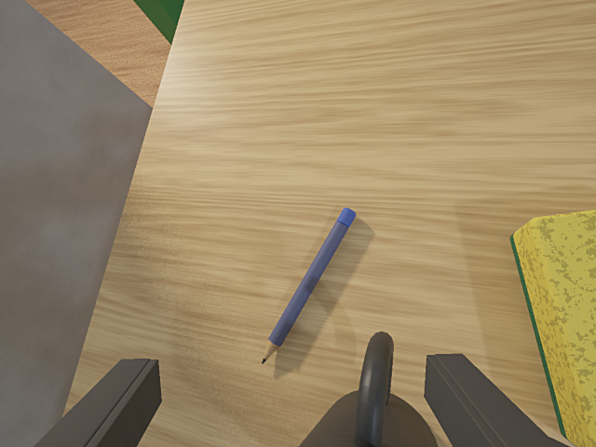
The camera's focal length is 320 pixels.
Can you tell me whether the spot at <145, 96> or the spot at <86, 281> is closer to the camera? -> the spot at <86, 281>
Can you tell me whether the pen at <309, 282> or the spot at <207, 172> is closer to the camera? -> the pen at <309, 282>
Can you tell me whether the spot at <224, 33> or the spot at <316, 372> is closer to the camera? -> the spot at <316, 372>
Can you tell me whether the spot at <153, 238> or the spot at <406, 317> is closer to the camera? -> the spot at <406, 317>
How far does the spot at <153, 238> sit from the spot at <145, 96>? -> 1520 mm
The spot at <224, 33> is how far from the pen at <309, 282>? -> 266 mm
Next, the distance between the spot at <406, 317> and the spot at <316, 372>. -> 69 mm
